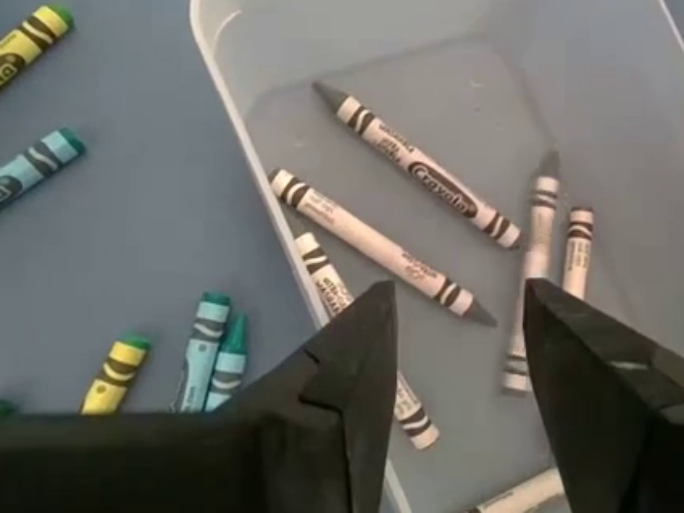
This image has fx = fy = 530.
Query: tool tip to the teal crayon at (233, 357), in tool frame
Result: Left 2.5 in, down 1.4 in and forward 1.4 in.
